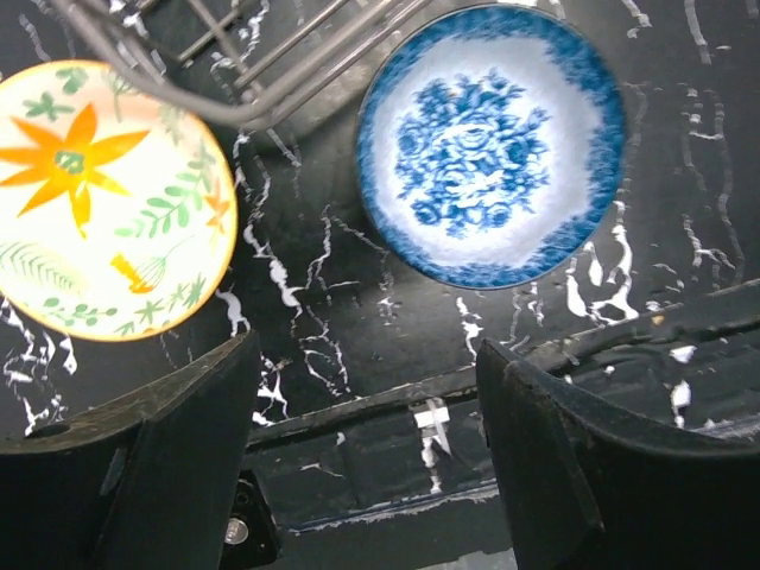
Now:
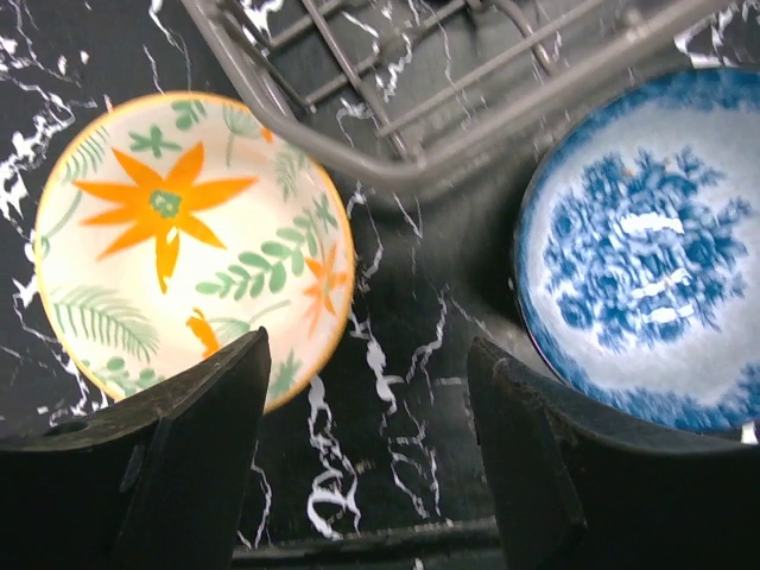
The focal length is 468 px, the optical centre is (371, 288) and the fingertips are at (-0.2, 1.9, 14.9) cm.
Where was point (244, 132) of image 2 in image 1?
[124, 91]
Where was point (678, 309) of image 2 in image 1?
[505, 200]
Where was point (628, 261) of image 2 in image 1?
[465, 167]
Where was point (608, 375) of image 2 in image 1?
[449, 258]
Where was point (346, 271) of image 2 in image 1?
[228, 199]
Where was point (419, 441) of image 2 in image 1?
[324, 335]
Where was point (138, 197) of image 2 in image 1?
[44, 158]
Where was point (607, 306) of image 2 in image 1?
[452, 205]
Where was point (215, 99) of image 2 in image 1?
[94, 64]
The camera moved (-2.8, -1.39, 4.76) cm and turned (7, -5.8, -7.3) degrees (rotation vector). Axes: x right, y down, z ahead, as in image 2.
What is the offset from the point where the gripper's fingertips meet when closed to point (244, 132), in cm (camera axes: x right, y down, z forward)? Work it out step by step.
Same point in image 1: (124, 91)
Lens distortion: small, but the parallax is too slight for a reliable depth
Depth by eye ≈ 16.6 cm
Right of the camera = (x − centre x) × depth ÷ focal length = (244 − 371) × 16.6 ÷ 468 = -4.5 cm
Down from the camera = (y − centre y) × depth ÷ focal length = (132 − 288) × 16.6 ÷ 468 = -5.5 cm
Offset = (right, down, depth) − fingertips = (-4.5, -5.5, 16.6) − (-0.2, 1.9, 14.9) = (-4.3, -7.4, 1.7) cm
Between the fingers? no
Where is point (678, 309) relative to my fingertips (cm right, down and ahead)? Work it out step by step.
Same point in image 1: (505, 200)
Lens distortion: small
Without the rotation = (505, 200) rotated by (-7, 5.8, 7.3) degrees = (563, 277)
Parallax in x = 563 − 678 = -115 px
Pixels from centre = 563 − 371 = 192 px
Depth = (focal length × move right − pixels from centre × move ahead) ÷ parallax = (468 × (-2.8) − 192 × 4.76) ÷ (-115) = (-1310.4 − 913.92) ÷ (-115) = -2224.32 ÷ (-115) = 19.3 cm
Right of the camera ≈ 12.9 cm
Down from the camera ≈ 0.9 cm
Offset = (right, down, depth) − fingertips = (12.9, 0.9, 19.3) − (-0.2, 1.9, 14.9) = (13.1, -1.0, 4.4) cm
Between the fingers? no
